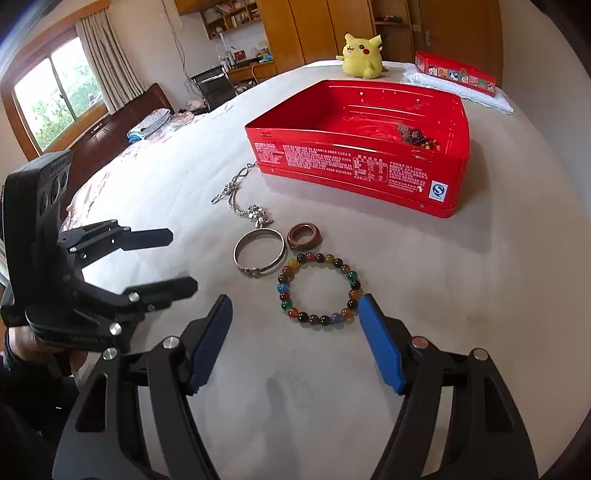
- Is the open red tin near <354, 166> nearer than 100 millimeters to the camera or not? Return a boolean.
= False
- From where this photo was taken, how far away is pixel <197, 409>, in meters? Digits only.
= 0.122
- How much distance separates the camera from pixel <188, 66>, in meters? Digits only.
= 2.048
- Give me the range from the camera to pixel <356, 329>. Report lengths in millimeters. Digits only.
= 143
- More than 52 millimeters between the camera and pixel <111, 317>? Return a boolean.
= True
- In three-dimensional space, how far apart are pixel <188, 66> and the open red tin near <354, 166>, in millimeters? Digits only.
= 3254
